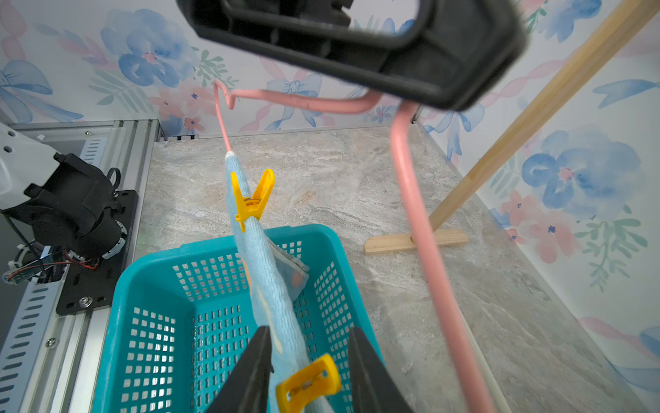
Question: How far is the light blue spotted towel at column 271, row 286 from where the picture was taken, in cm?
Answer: approx. 14.3 cm

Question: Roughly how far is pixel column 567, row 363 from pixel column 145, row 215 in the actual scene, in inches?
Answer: approx. 29.4 in

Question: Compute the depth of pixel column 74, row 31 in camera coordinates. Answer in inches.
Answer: approx. 16.0 in

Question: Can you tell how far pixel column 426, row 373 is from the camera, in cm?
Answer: approx. 33.8 cm

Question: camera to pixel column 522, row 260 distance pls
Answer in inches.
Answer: approx. 18.6 in

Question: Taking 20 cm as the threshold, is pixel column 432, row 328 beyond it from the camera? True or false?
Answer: true

